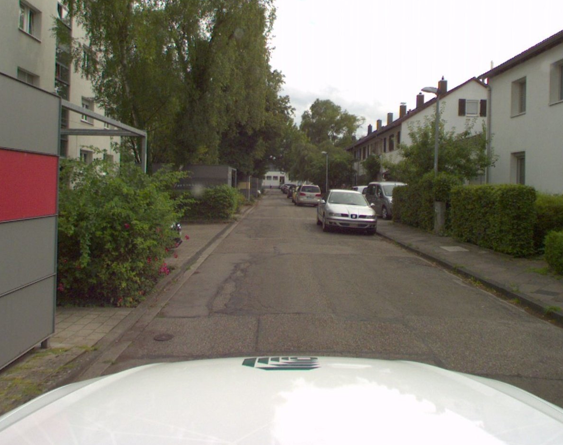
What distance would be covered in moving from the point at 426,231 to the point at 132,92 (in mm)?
12113

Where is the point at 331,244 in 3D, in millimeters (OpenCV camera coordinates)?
(1286, 524, 12084)

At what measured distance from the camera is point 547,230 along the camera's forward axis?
1017 cm

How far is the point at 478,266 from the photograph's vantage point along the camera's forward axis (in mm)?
8913

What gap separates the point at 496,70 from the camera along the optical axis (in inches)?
695

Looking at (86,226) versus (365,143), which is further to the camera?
(365,143)

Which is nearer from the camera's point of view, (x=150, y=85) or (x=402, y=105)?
(x=150, y=85)

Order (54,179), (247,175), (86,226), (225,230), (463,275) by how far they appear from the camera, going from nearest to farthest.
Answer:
(54,179) → (86,226) → (463,275) → (225,230) → (247,175)

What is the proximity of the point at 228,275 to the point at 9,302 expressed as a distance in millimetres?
4512

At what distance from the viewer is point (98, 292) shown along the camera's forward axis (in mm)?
6305

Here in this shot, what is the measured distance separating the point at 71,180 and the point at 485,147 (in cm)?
1761

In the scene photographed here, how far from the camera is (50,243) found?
418 cm

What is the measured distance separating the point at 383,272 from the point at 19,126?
20.8ft

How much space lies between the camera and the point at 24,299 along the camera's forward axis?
3.82 m

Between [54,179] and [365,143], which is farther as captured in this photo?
[365,143]

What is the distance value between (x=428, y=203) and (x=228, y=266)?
8.44 m

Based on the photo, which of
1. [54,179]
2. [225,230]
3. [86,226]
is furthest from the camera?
[225,230]

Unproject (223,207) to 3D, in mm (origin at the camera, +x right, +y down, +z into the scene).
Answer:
(-2356, -627, 18517)

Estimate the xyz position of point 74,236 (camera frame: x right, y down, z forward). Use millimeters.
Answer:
(-2680, 165, 5945)

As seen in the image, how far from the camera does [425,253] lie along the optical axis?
10669 mm

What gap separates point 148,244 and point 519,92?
52.7 feet

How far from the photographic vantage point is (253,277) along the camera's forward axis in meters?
7.69

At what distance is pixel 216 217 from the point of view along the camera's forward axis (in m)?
18.4
